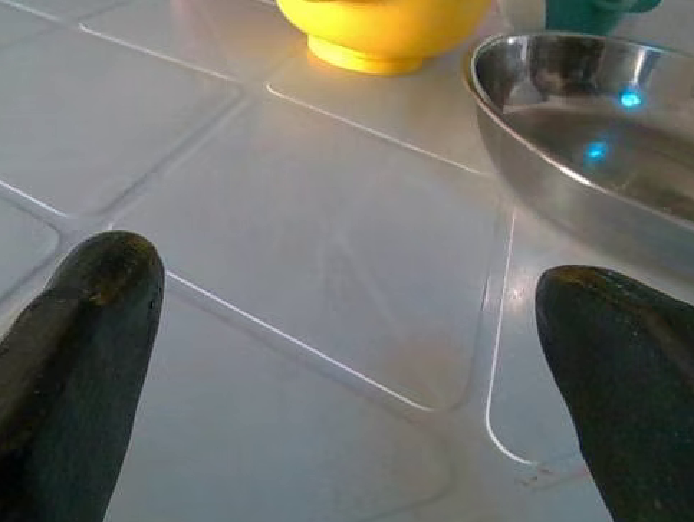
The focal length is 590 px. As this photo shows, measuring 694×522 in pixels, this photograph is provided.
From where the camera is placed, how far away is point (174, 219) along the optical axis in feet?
0.538

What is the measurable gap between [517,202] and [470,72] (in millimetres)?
51

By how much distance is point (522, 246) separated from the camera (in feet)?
0.594

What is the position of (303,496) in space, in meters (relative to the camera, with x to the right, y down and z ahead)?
(-0.008, 0.043, 0.109)

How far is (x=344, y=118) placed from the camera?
0.228 m

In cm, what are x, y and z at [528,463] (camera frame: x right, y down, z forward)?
(3.7, 4.1, 12.2)

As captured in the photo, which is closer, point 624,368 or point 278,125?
point 624,368

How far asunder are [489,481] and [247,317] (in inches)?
2.51

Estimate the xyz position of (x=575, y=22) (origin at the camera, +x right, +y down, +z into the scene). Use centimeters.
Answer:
(12.5, -13.1, 32.4)

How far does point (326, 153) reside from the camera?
20.6 centimetres

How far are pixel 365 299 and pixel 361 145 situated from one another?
0.264 ft

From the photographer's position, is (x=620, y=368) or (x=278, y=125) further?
(x=278, y=125)

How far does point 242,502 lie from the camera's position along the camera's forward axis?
0.348ft

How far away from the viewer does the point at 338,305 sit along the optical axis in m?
0.148

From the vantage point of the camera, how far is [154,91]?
0.223 meters

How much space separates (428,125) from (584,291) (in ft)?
0.498

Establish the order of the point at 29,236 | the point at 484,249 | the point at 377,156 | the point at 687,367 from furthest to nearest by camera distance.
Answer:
the point at 377,156, the point at 484,249, the point at 29,236, the point at 687,367

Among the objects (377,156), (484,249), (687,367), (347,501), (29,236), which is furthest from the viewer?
(377,156)

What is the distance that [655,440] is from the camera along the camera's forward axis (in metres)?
0.072

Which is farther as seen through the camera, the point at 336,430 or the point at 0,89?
the point at 0,89

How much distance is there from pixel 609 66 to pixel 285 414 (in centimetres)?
22.4

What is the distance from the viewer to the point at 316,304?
0.147 meters

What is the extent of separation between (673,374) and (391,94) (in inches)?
7.80
